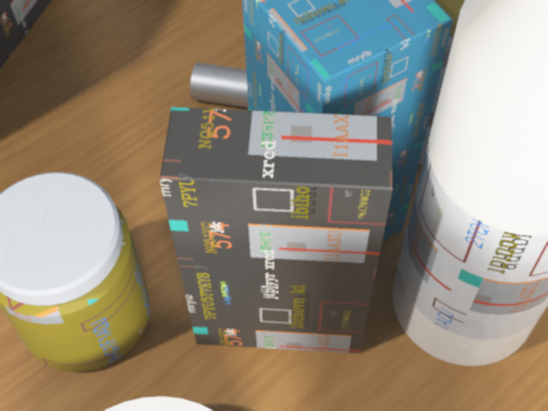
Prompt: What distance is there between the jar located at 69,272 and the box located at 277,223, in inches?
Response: 4.4 inches

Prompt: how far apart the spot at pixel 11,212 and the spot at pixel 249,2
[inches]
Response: 6.5 inches

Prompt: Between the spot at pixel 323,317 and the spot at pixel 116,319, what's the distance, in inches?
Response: 4.5 inches

